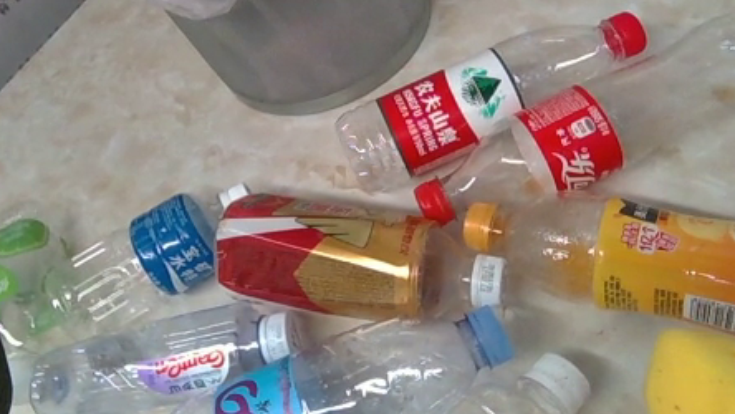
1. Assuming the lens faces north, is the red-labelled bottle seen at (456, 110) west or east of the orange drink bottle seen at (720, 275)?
west
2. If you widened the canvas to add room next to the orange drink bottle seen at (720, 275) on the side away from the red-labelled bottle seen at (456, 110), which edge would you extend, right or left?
right
